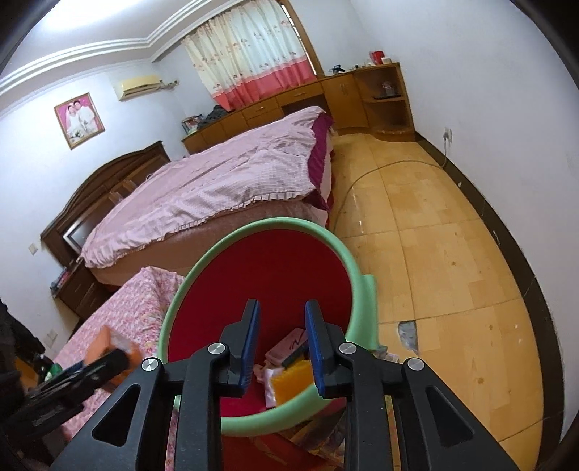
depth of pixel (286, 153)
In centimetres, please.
76.6 centimetres

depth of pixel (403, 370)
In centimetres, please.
6.3 centimetres

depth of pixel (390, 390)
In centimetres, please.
6.2 centimetres

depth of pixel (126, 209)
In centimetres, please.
160.7 centimetres

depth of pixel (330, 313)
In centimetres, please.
34.0 centimetres

